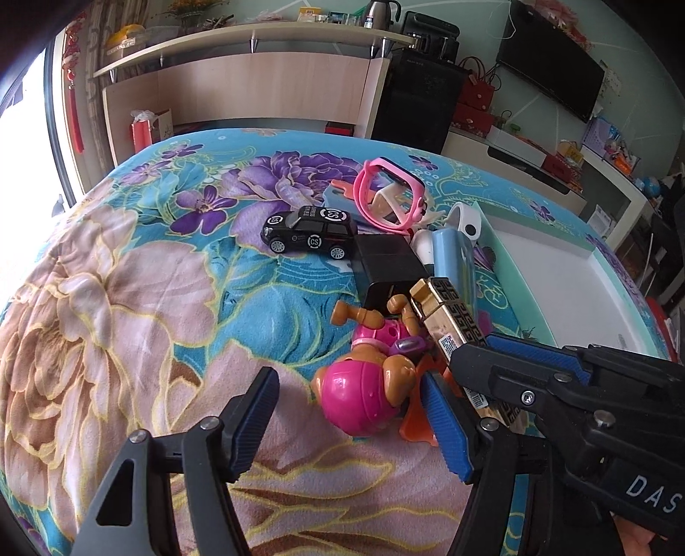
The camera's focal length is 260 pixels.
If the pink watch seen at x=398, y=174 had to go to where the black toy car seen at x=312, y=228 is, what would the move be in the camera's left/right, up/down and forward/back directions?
Left: 62 millimeters, then down: 43 millimeters, then forward: 2 millimeters
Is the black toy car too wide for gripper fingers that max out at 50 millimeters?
No
